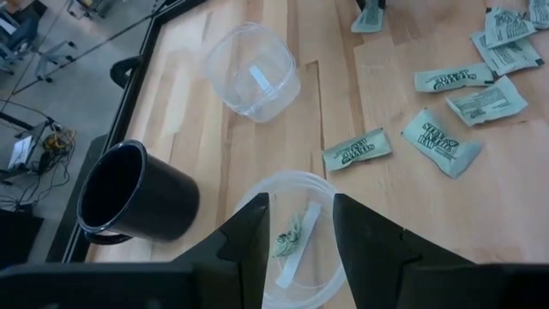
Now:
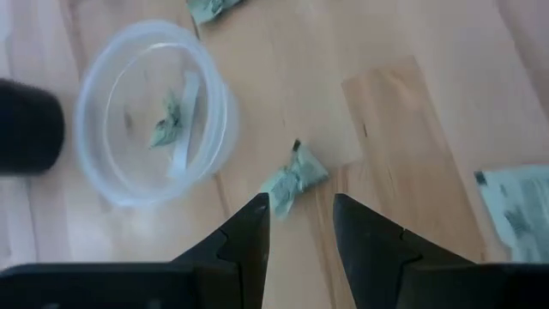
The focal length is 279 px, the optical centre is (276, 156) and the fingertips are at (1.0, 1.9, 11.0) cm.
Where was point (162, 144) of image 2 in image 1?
[280, 256]
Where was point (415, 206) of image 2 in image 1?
out of view
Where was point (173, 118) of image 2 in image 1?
[295, 237]
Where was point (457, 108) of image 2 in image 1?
out of view
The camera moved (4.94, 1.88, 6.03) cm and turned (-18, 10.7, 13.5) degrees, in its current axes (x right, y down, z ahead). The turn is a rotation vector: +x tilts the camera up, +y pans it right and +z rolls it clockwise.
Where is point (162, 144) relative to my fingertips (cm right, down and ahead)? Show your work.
Match in image 1: (280, 256)
Lens distortion: small
Corrected for the turn = (280, 256) rotated by (18, -10.7, -13.5) degrees = (241, 168)
Disparity in x = 241 - 162 = 79 px
Pixels from centre = 241 - 276 = -35 px
Depth = (focal length * move right - pixels from centre * move ahead) / disparity = (279 * 4.94 - (-35) * 6.03) / 79 = (1378.26 - (-211.05)) / 79 = 1589.31 / 79 = 20.1 cm
Right of the camera = (x - centre x) * depth / focal length = (162 - 276) * 20.1 / 279 = -8.2 cm
Down from the camera = (y - centre y) * depth / focal length = (144 - 156) * 20.1 / 279 = -0.9 cm
Offset = (right, down, depth) - fingertips = (-8.2, -0.9, 20.1) - (1.0, 1.9, 11.0) = (-9.2, -2.8, 9.1) cm
Between the fingers? no
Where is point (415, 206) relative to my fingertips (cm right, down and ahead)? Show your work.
Match in image 1: out of view, so can't triangulate
Depth ~ 15.1 cm
Right of the camera = (x - centre x) * depth / focal length = (415 - 276) * 15.1 / 279 = 7.5 cm
Down from the camera = (y - centre y) * depth / focal length = (206 - 156) * 15.1 / 279 = 2.7 cm
Offset = (right, down, depth) - fingertips = (7.5, 2.7, 15.1) - (1.0, 1.9, 11.0) = (6.5, 0.8, 4.1) cm
Between the fingers? no
